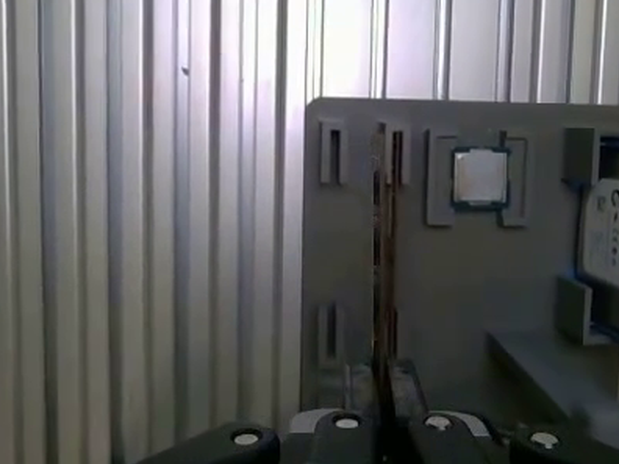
> What's the 3D distance the grey holder tray near <458, 303> to the ribbed aluminium table near <147, 196>?
about 20.0 cm
> The grey holder tray near <458, 303> — depth?
about 38.1 cm
> Compute the depth of the ribbed aluminium table near <147, 196> in camera coordinates.
about 37.3 cm
> quick q: pixel <532, 250> under 27 cm from the cam? Return a boolean.
false
> camera to pixel <490, 297> distance pls
about 38.2 cm
> Find the depth of pixel <266, 153>.
about 37.1 cm
